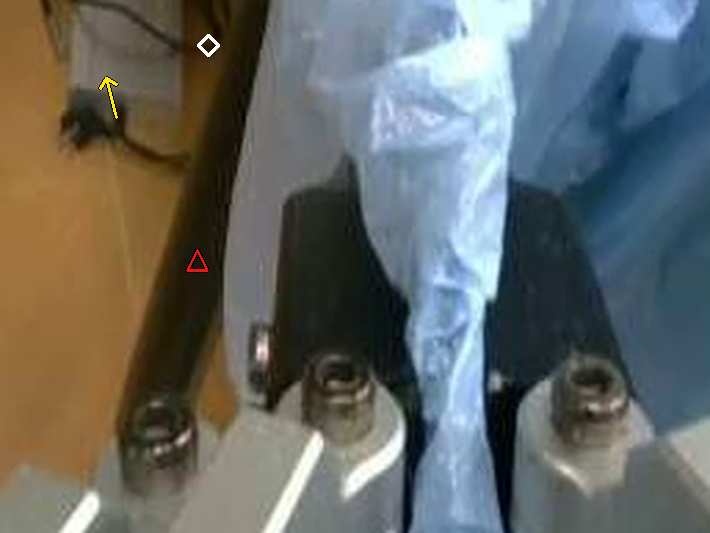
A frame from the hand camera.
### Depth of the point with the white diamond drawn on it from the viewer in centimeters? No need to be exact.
approximately 116 cm

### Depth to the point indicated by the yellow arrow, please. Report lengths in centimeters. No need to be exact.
approximately 106 cm

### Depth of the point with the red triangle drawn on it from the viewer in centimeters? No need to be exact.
approximately 46 cm

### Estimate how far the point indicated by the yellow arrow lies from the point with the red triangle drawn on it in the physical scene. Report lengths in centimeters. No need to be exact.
approximately 65 cm

